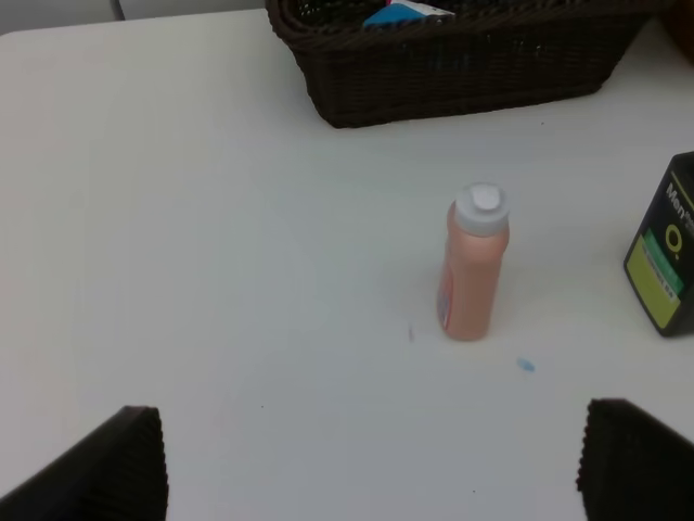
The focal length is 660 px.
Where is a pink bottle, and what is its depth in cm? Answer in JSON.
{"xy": [474, 272], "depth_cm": 36.2}
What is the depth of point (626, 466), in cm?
10.5
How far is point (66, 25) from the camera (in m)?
0.730
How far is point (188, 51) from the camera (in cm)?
64.5
